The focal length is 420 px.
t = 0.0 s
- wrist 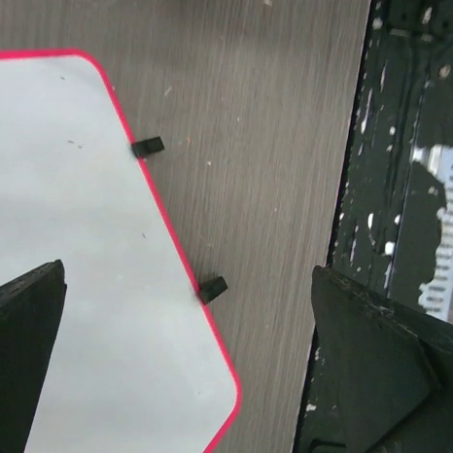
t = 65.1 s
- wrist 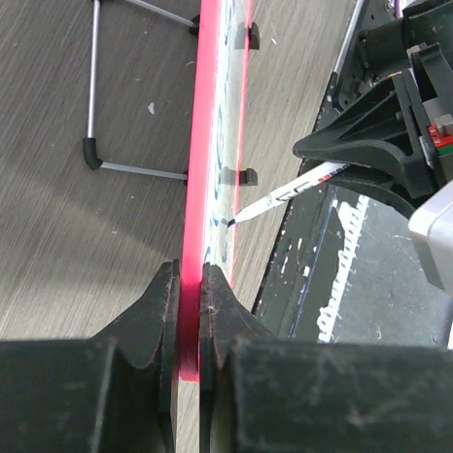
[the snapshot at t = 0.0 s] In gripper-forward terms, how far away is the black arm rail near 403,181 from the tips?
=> About 210 millimeters.
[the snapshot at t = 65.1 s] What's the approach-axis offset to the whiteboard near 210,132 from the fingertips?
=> Looks like 19 millimeters.
